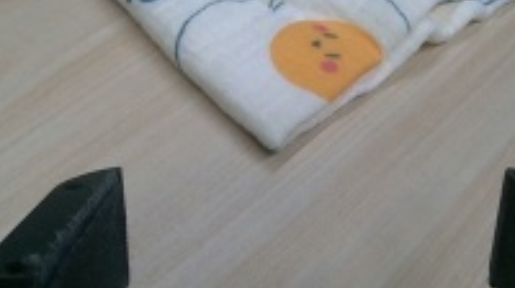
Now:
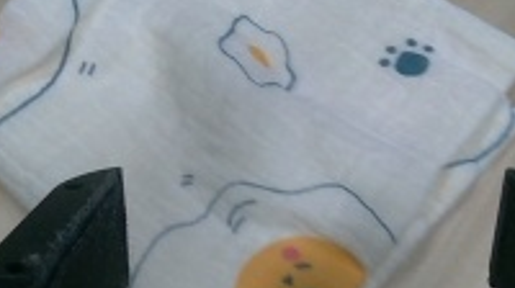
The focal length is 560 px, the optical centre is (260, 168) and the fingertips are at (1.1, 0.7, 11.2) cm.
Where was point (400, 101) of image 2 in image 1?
out of view
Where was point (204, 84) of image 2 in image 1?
out of view
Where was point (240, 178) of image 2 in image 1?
out of view
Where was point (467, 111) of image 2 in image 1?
out of view
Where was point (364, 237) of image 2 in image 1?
[383, 22]
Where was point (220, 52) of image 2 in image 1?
out of view
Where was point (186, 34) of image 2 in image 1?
out of view
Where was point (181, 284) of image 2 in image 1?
[227, 35]
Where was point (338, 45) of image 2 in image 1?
out of view
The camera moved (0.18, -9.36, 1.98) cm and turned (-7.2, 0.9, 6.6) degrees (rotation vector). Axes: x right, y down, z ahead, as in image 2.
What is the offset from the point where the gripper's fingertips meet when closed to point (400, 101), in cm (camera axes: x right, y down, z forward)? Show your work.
Same point in image 1: out of view, so can't triangulate
Depth by eye: about 17.8 cm
Right of the camera = (x - centre x) * depth / focal length = (400 - 260) * 17.8 / 560 = 4.5 cm
Down from the camera = (y - centre y) * depth / focal length = (101 - 168) * 17.8 / 560 = -2.1 cm
From the fingertips = (right, down, depth) - fingertips = (4.5, -2.1, 17.8) - (1.1, 0.7, 11.2) = (3.4, -2.8, 6.6) cm
Would closing now pinch that exact spot? no
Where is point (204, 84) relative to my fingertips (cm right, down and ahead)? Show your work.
Same point in image 1: out of view, so can't triangulate
Depth by eye: about 17.4 cm
Right of the camera = (x - centre x) * depth / focal length = (204 - 260) * 17.4 / 560 = -1.7 cm
Down from the camera = (y - centre y) * depth / focal length = (84 - 168) * 17.4 / 560 = -2.6 cm
From the fingertips = (right, down, depth) - fingertips = (-1.7, -2.6, 17.4) - (1.1, 0.7, 11.2) = (-2.8, -3.3, 6.2) cm
Would closing now pinch that exact spot? no
